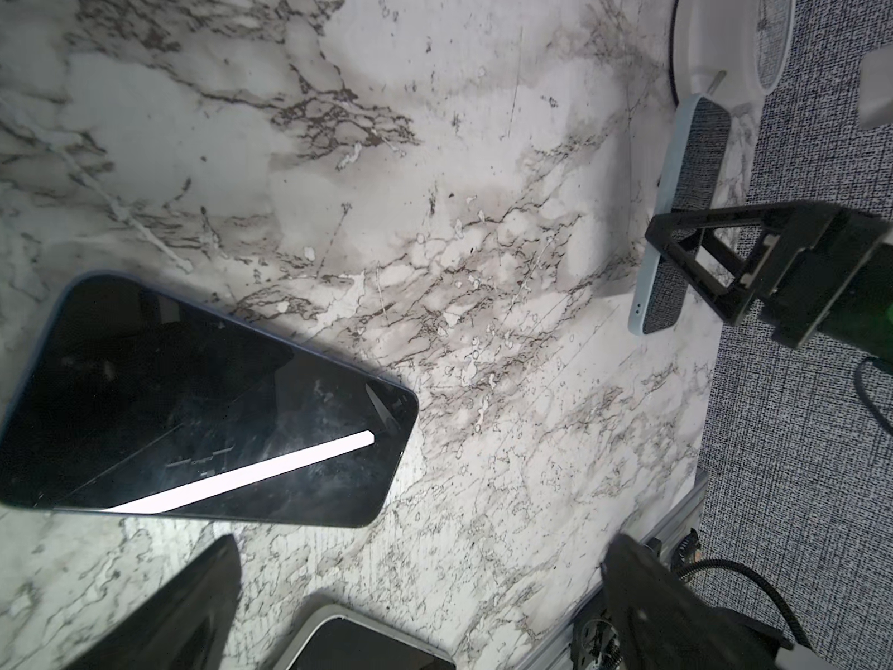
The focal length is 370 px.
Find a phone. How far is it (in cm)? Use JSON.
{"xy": [172, 412], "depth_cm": 12.8}
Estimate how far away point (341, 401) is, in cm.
17.0
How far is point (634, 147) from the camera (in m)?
0.304
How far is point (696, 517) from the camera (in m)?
0.620
